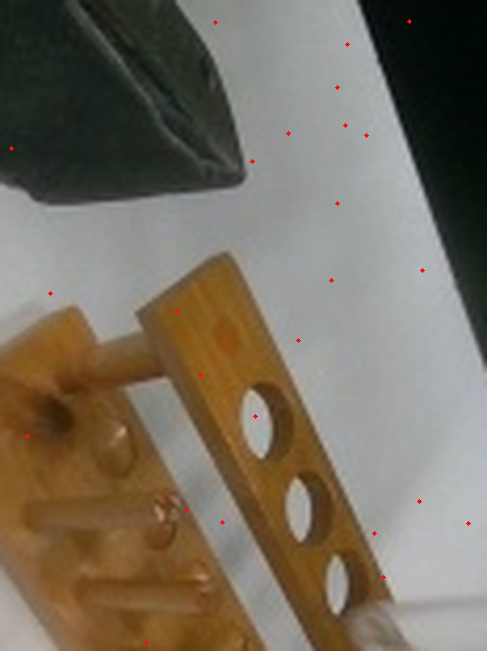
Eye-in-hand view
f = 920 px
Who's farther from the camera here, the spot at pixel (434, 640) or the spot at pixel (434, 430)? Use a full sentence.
Between the spot at pixel (434, 430) and the spot at pixel (434, 640), the one that lies farther from the camera is the spot at pixel (434, 430).
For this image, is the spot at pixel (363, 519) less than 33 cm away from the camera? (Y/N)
N
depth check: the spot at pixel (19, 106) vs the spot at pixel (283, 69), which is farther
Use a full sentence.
Of the spot at pixel (19, 106) and the spot at pixel (283, 69), the camera is farther from the spot at pixel (283, 69).
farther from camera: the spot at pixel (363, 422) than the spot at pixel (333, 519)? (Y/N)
Y
